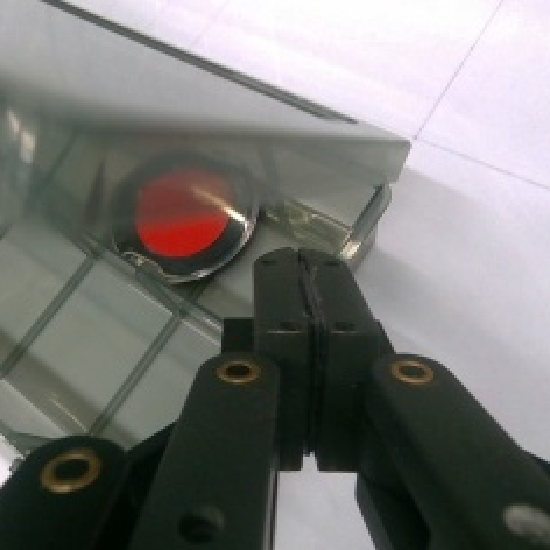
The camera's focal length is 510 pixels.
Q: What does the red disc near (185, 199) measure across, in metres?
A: 0.037 m
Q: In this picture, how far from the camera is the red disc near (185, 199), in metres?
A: 0.198 m
